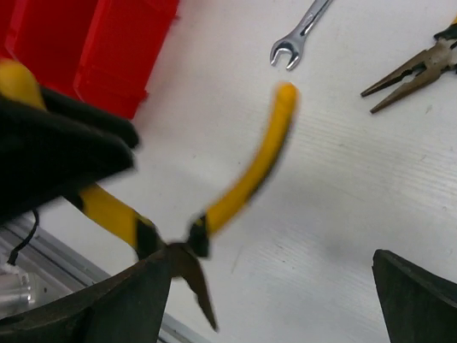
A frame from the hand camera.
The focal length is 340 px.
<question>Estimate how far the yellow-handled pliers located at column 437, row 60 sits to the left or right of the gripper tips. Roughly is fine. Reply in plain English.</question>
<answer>Centering the tool tip on the yellow-handled pliers located at column 437, row 60 calls for a sideways translation of 5 inches right.</answer>
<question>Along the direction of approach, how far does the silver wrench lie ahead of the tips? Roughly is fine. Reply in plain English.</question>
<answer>To be level with the silver wrench, the gripper must still advance 9 inches.</answer>
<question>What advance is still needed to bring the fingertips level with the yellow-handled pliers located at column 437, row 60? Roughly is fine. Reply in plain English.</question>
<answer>The yellow-handled pliers located at column 437, row 60 lies ahead of the gripper tips, along the gripper axis, by 6 inches.</answer>
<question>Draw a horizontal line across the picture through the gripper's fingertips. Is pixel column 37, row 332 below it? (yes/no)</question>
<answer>Yes.</answer>
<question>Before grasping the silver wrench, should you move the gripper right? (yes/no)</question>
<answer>yes</answer>
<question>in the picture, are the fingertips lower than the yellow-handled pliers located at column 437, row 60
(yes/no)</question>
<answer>Yes.</answer>
